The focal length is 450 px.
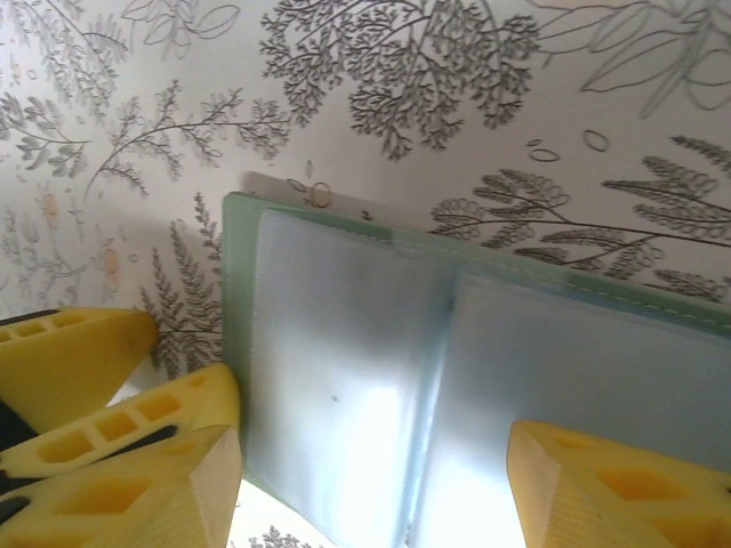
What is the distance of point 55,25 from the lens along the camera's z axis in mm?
194

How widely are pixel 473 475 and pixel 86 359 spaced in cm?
15.1

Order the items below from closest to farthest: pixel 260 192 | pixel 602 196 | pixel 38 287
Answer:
1. pixel 602 196
2. pixel 260 192
3. pixel 38 287

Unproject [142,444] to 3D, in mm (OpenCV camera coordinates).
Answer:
(-57, 43, 110)

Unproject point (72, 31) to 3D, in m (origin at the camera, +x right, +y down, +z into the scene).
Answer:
(-0.126, -0.103, 0.187)

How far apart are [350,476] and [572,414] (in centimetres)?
6.7

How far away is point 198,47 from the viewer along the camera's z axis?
14.8 cm

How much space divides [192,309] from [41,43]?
0.486 feet

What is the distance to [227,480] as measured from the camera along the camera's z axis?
3.42 inches

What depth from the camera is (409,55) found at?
108 millimetres

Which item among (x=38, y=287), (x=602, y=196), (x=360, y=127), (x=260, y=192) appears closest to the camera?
(x=602, y=196)

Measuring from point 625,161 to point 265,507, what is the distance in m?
0.164

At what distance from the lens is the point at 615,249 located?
91mm

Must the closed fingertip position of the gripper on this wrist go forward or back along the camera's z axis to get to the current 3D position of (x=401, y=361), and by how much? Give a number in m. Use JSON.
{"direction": "forward", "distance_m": 0.018}

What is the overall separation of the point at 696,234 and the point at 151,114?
0.175 m

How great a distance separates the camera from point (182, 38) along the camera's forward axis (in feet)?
0.496

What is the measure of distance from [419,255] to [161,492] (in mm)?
69

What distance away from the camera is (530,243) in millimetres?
100

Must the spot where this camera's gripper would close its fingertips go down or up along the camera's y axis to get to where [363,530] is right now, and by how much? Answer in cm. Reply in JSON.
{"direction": "down", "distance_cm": 4.0}

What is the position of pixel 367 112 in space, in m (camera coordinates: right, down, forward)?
(0.000, -0.042, 0.117)

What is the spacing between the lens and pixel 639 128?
0.085 m

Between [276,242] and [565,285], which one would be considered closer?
[565,285]

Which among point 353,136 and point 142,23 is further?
point 142,23

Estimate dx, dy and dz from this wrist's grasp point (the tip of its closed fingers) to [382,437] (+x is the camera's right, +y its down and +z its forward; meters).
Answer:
(0.002, 0.008, 0.026)

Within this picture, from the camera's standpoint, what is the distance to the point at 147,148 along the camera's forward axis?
172 mm

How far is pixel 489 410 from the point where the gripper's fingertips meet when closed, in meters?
0.028

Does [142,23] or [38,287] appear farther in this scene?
[38,287]
